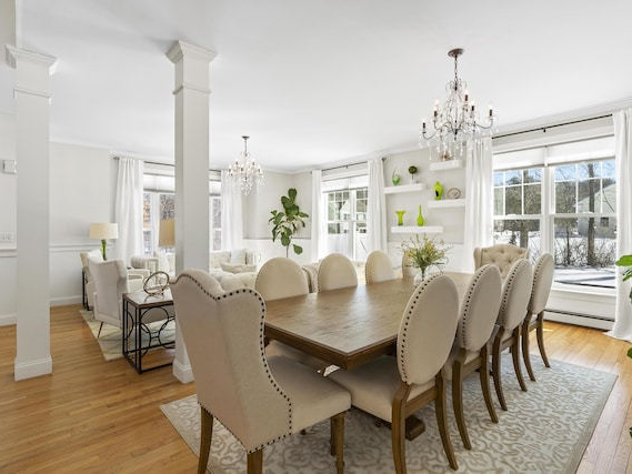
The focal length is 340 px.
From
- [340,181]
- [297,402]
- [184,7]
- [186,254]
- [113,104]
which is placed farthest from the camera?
[340,181]

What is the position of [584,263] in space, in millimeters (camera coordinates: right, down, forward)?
(3428, 339, 4319)

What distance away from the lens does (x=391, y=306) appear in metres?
2.15

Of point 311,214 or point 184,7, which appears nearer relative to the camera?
point 184,7

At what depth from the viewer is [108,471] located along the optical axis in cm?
175

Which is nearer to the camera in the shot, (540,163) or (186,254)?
(186,254)

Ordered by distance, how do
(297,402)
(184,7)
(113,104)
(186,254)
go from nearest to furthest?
(297,402) → (184,7) → (186,254) → (113,104)

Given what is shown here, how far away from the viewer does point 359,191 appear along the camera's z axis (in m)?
7.06

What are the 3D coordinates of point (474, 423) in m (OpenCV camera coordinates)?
(1.01, 1.18, 2.16)

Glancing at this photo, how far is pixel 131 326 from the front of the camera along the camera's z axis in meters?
3.35

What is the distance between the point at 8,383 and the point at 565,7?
482 centimetres

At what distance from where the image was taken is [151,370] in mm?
2966

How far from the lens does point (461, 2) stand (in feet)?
7.10

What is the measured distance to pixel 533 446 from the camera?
1.93 meters

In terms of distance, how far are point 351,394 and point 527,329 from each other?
74.0 inches

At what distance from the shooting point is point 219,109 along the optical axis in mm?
4120

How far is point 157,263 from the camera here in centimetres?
550

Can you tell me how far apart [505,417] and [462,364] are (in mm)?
737

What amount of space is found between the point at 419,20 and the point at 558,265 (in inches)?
150

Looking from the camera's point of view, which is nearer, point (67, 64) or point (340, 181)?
point (67, 64)

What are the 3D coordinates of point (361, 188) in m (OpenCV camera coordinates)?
(0.94, -1.00, 7.00)

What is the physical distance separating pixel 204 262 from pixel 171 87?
1930mm

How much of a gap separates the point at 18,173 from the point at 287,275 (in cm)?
230
